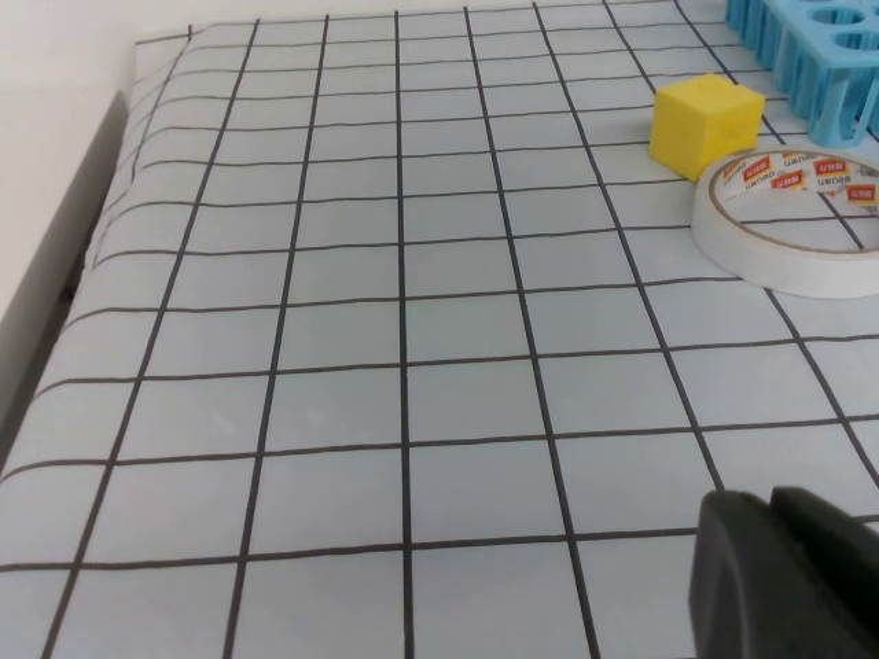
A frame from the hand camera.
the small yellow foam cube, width About 50 mm.
